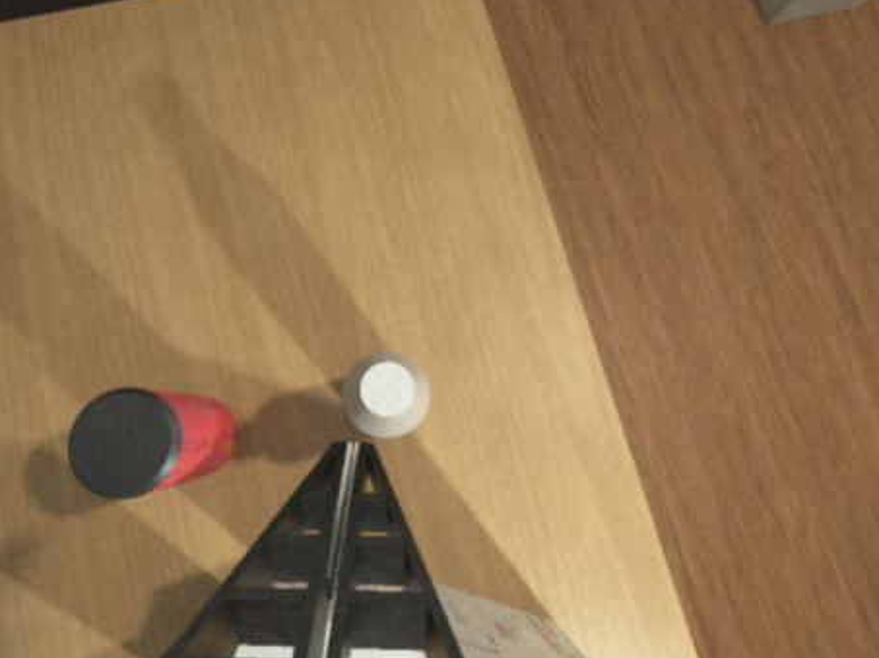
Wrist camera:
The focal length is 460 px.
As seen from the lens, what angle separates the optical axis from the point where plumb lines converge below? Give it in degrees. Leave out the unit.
13

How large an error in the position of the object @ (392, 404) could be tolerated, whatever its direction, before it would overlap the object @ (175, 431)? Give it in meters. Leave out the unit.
0.097

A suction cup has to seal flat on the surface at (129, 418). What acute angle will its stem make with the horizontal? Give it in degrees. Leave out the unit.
90

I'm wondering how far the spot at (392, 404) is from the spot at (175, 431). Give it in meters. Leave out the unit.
0.133

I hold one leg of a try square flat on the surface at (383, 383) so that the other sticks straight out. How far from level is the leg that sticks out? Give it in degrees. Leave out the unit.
90

